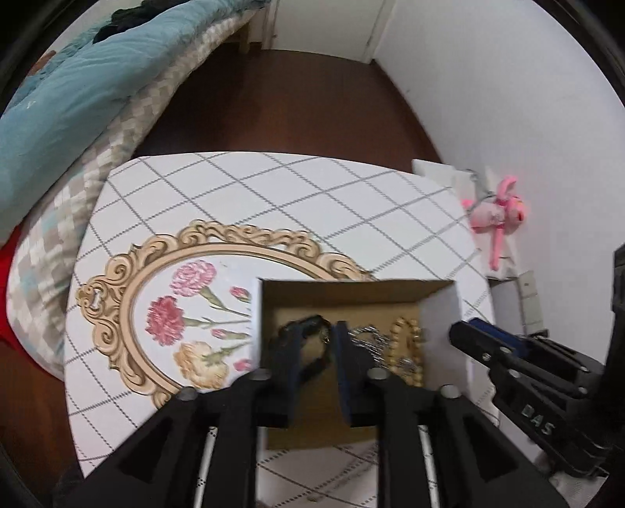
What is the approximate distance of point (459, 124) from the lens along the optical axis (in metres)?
0.813

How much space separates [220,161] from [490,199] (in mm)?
803

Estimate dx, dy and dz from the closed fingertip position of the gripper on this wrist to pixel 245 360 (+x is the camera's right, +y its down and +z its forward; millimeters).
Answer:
(-63, 53, 73)

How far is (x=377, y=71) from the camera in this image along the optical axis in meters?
1.461

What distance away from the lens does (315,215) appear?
0.275 m

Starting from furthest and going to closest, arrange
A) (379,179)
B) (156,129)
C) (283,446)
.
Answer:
1. (156,129)
2. (379,179)
3. (283,446)

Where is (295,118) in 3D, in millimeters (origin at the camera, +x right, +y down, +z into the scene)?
(-89, -711, 1007)

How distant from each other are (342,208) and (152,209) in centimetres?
23.5

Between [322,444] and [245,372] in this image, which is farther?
[245,372]

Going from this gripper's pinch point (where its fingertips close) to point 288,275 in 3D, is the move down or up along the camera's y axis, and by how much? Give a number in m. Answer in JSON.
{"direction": "up", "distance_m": 0.025}

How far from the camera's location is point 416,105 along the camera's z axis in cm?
110.8

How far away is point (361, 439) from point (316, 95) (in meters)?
1.492

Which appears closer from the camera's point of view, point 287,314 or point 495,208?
point 287,314

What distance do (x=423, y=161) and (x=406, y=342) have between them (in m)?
0.737

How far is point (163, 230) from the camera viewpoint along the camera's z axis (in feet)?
0.759

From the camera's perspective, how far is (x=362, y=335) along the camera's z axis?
0.759ft

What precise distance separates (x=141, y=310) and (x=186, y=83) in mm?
1547

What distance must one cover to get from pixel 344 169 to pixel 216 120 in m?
0.958

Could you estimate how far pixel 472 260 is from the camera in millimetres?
304

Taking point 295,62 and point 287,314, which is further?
point 295,62

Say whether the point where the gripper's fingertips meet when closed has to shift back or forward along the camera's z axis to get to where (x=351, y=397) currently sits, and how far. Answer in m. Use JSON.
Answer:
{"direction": "back", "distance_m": 0.058}

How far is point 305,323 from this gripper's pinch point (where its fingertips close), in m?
0.065

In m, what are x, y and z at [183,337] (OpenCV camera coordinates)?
(-0.124, 0.069, 0.198)

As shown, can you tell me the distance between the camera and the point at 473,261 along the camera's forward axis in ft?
0.999

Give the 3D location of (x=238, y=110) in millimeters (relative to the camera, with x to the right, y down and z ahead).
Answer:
(-372, -765, 964)

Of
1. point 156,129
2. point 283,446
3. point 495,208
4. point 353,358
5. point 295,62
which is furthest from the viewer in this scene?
point 295,62

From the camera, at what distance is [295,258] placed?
251 mm
